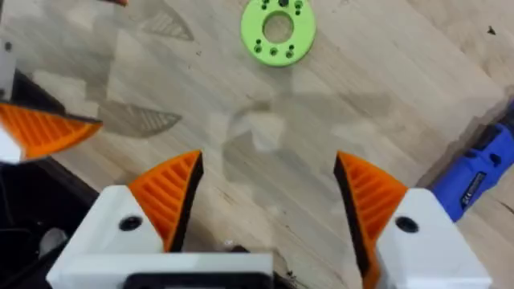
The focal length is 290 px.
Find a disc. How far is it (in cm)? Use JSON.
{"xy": [278, 30], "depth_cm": 36.7}
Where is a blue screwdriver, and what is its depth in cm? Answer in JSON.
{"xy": [482, 173], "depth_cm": 35.5}
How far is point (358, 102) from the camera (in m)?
0.383
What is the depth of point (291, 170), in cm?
40.1
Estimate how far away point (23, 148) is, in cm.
21.4
